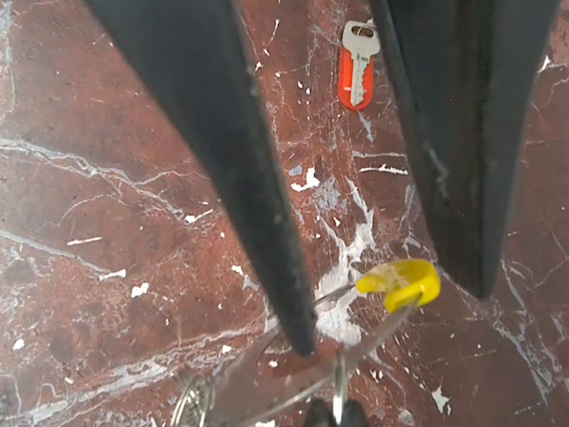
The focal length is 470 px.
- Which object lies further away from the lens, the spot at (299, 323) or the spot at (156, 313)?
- the spot at (156, 313)
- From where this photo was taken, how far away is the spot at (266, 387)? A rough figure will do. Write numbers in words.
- twenty-six centimetres
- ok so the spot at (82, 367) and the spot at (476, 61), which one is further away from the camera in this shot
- the spot at (82, 367)
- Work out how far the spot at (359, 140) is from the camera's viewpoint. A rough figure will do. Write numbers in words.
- twenty-nine centimetres
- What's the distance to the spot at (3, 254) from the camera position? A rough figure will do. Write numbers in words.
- twenty-five centimetres
